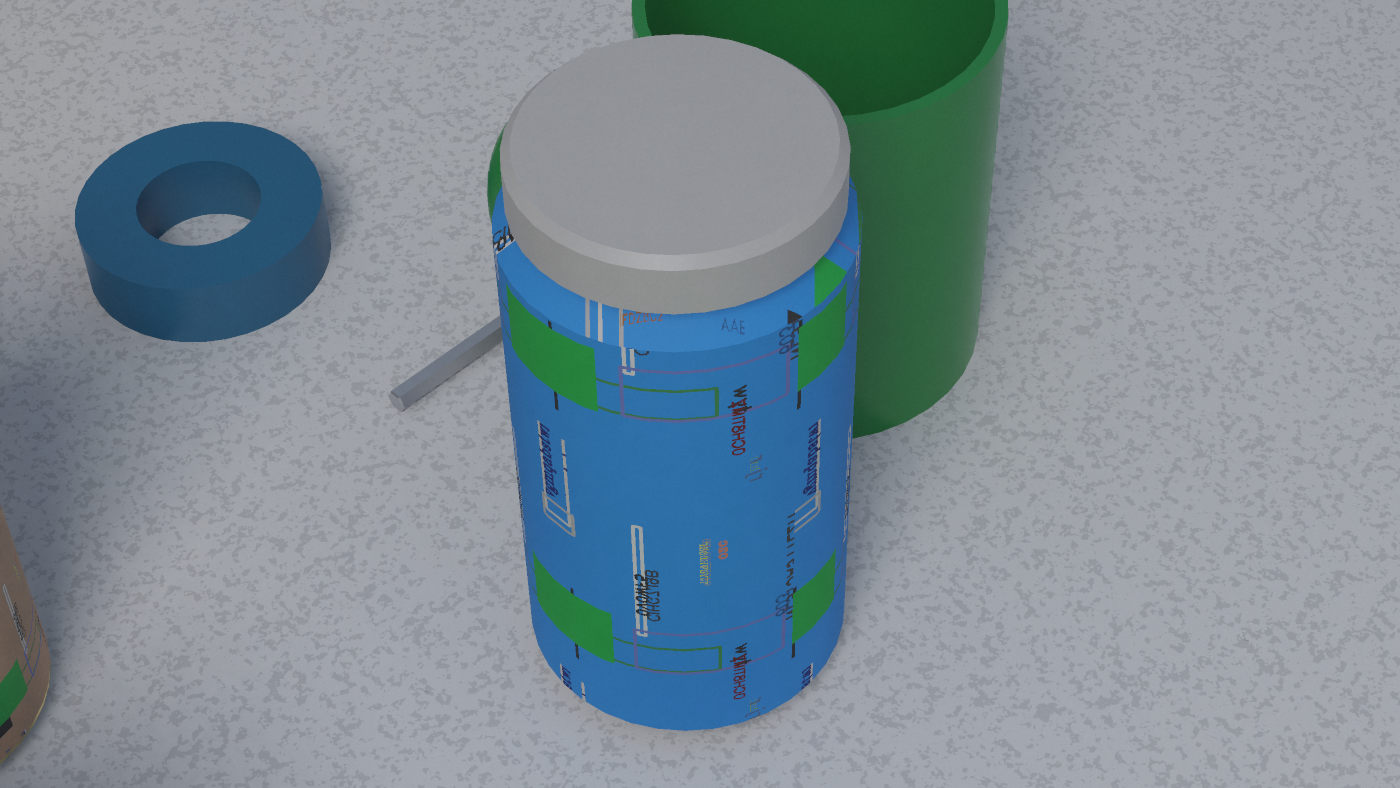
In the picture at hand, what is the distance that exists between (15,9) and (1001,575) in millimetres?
343

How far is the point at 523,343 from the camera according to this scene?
18.82 inches

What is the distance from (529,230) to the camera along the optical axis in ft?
1.50

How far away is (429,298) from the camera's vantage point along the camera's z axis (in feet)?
2.12

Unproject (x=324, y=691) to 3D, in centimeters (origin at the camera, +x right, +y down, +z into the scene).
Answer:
(-8.4, 6.7, 56.1)

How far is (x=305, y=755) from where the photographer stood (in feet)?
1.80

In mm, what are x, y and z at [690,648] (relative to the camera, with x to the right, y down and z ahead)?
(-2, 53, 523)

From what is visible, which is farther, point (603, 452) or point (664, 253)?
point (603, 452)

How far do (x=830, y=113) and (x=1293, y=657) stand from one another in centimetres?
18.2

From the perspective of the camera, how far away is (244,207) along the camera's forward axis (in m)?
0.66

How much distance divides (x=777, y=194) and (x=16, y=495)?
0.24 metres

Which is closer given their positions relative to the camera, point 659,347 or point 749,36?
point 659,347

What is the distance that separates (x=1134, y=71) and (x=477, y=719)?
0.913ft

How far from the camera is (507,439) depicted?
611 millimetres

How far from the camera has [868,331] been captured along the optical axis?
22.96 inches

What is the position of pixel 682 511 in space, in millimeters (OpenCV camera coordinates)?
(-3, 23, 490)

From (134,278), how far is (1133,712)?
267 mm

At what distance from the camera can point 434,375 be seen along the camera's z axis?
0.62 meters

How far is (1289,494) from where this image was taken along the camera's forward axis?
596 millimetres

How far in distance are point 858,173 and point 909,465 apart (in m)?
0.09

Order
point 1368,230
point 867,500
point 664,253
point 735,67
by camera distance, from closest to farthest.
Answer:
point 664,253
point 735,67
point 867,500
point 1368,230

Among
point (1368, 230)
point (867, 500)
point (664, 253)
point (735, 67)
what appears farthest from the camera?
point (1368, 230)
